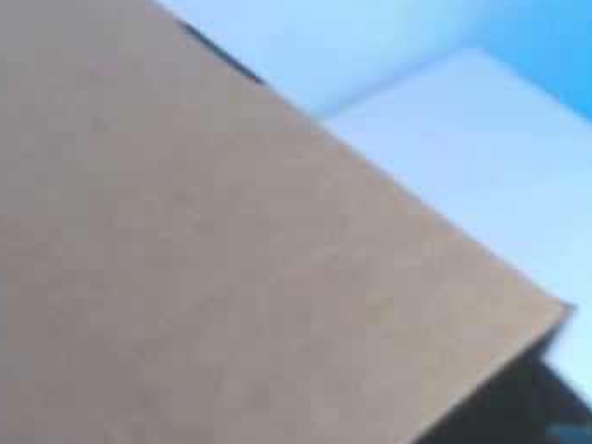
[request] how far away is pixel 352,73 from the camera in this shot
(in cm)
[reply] 73.9 cm
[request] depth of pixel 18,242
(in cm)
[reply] 35.5 cm
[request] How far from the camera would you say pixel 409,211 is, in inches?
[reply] 15.3 in
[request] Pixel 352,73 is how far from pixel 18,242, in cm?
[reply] 42.1 cm
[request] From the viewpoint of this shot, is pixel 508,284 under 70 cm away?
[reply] Yes
